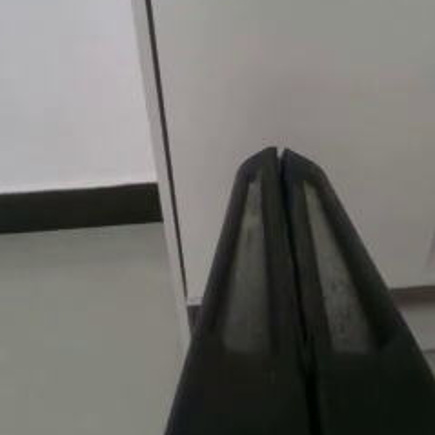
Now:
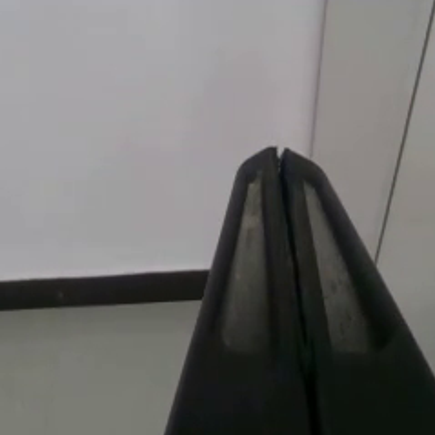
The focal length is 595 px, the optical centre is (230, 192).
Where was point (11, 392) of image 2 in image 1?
out of view
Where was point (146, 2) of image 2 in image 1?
out of view
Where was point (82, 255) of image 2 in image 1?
out of view
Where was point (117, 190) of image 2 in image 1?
out of view
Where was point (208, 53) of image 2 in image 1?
out of view
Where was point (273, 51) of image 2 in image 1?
out of view
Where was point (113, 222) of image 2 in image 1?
out of view
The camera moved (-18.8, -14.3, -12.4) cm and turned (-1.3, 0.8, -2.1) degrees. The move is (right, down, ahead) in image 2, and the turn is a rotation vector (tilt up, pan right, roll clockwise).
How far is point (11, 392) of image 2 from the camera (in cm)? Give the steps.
Match in image 1: out of view, so can't triangulate
Depth by eye ≈ 81.2 cm
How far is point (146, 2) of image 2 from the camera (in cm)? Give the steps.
Match in image 1: out of view, so can't triangulate
Depth by eye ≈ 61.6 cm
